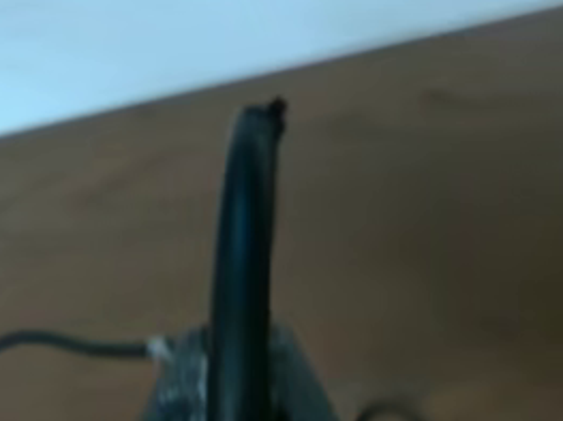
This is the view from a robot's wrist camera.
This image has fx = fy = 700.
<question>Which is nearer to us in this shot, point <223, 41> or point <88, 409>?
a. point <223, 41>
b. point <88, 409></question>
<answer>b. point <88, 409></answer>
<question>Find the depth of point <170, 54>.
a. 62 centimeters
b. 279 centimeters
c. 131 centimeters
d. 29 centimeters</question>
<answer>a. 62 centimeters</answer>
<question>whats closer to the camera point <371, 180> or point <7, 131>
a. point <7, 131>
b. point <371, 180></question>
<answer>b. point <371, 180></answer>
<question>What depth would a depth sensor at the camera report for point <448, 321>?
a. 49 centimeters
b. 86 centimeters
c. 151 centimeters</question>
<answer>a. 49 centimeters</answer>
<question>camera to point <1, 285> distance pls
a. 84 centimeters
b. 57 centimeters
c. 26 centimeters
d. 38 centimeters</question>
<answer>b. 57 centimeters</answer>
